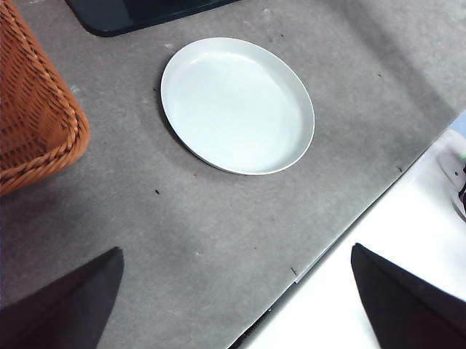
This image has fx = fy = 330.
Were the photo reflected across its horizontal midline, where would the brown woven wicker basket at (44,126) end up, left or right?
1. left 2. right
1.
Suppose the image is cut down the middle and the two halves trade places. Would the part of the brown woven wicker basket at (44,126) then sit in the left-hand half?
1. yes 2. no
2.
